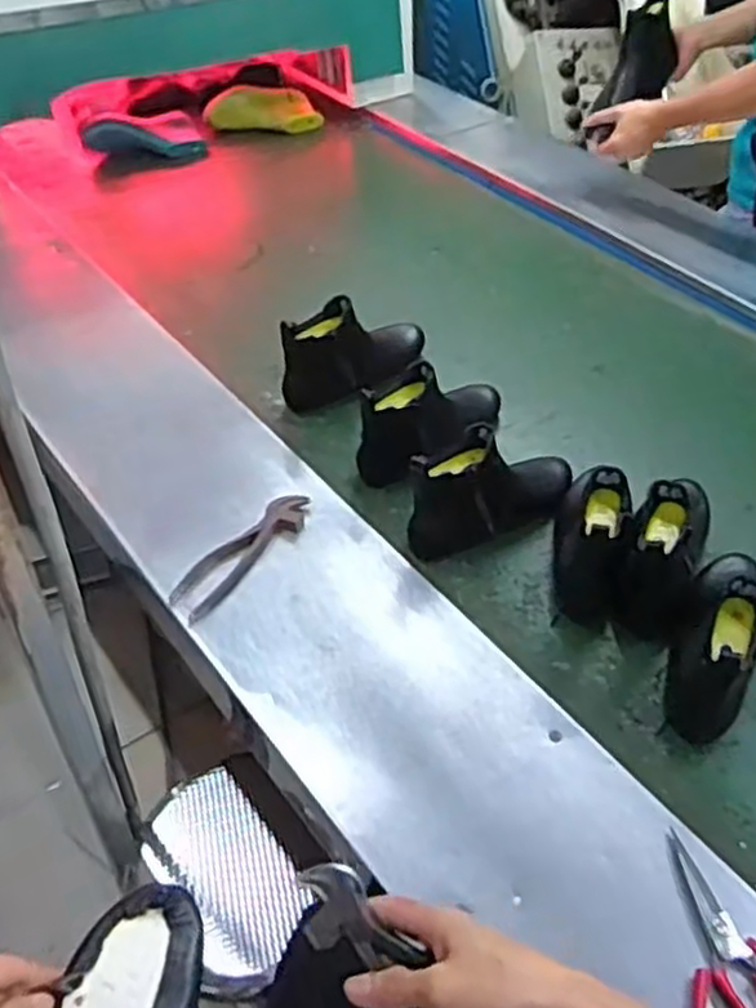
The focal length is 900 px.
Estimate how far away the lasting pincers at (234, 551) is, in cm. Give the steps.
Endpoints: (174, 606), (300, 494)
Actual span ≈ 18.1 cm
Span in pixels = √((300 − 174)² + (606 − 494)²) = 169 px
Distance from the camera = focal length × actual span ÷ span in pixels = 900 × 18.1 ÷ 169 = 96.4 cm
